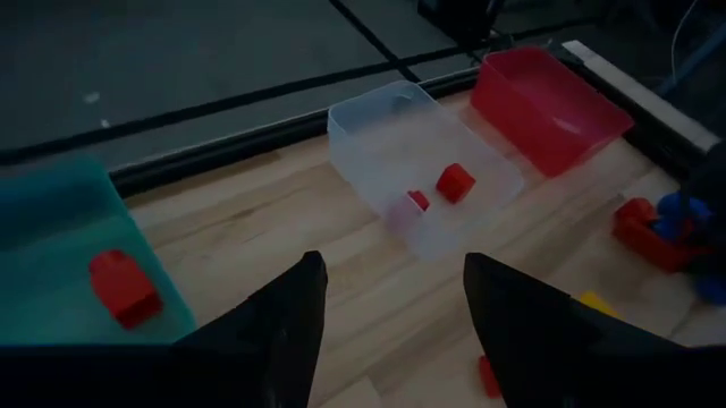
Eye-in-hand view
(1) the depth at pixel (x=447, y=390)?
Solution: About 30.0 cm.
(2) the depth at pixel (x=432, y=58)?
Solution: About 219.6 cm.
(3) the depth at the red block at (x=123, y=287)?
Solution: About 26.5 cm.
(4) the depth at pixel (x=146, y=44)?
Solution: About 177.1 cm.
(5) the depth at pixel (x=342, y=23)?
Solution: About 223.5 cm.
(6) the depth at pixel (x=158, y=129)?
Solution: About 147.7 cm.
